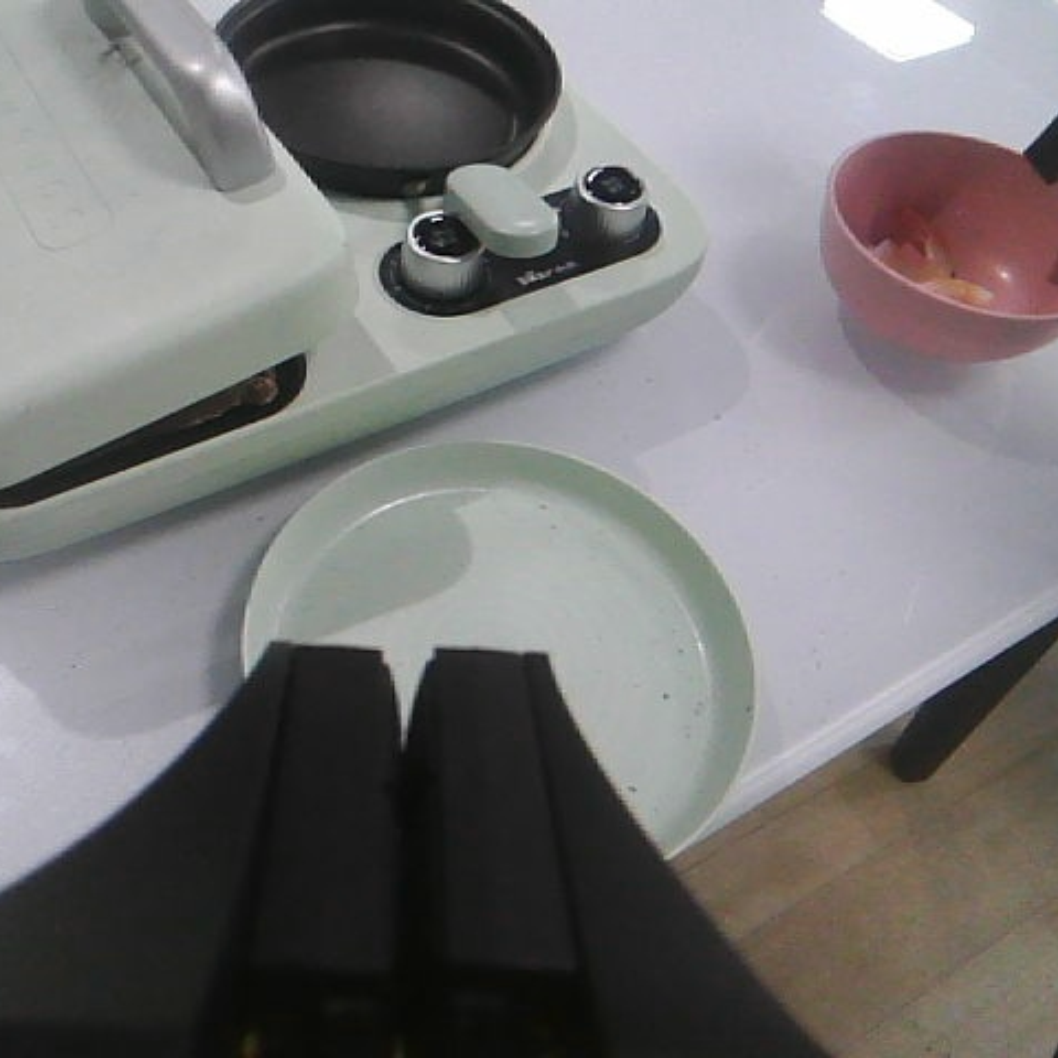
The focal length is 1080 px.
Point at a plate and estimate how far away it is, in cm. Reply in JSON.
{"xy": [488, 545], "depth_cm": 43.6}
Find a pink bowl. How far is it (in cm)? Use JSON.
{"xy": [1032, 241], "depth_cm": 53.7}
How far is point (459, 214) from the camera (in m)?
0.43
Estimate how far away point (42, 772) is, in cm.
37.2
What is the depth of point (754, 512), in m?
0.46
